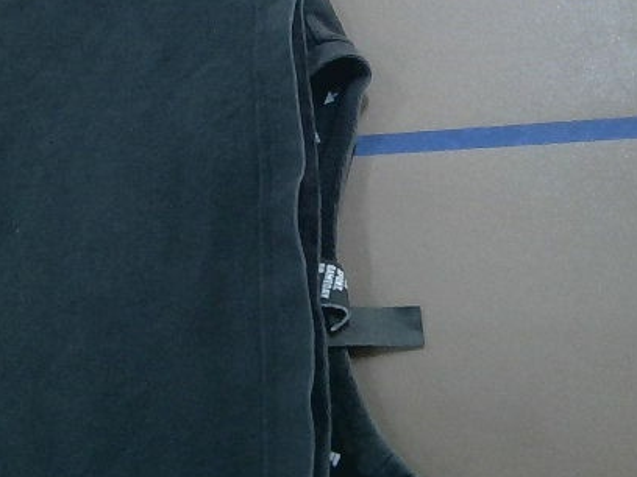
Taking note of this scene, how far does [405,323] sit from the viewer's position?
0.284 meters

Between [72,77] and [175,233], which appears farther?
[72,77]

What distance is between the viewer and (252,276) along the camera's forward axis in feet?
0.971

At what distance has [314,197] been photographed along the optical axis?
0.303 metres

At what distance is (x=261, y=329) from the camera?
286 mm

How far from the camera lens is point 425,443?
0.881 feet

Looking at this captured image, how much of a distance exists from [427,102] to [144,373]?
16.5 cm

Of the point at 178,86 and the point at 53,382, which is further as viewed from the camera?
the point at 178,86

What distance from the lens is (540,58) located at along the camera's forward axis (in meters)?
0.310

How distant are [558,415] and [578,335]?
0.100 feet

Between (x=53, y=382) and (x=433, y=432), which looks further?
(x=53, y=382)

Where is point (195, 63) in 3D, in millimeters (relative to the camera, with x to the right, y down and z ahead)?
(-58, -83, 339)

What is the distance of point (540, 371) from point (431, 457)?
51 mm

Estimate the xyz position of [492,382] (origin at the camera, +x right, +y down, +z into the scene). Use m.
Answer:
(0.065, 0.054, 0.270)

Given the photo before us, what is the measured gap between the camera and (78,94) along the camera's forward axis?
0.345m

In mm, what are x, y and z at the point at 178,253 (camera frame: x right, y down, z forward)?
(-59, 6, 307)

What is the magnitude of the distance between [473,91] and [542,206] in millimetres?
61

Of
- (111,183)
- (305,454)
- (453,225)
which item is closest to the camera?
(305,454)

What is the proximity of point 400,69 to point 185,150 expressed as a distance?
0.104m

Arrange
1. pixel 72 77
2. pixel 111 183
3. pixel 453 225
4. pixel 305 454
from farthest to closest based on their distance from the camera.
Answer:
pixel 72 77
pixel 111 183
pixel 453 225
pixel 305 454

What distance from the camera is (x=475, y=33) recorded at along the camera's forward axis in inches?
12.65

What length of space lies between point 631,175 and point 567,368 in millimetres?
83

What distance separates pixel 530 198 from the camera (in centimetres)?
29.0
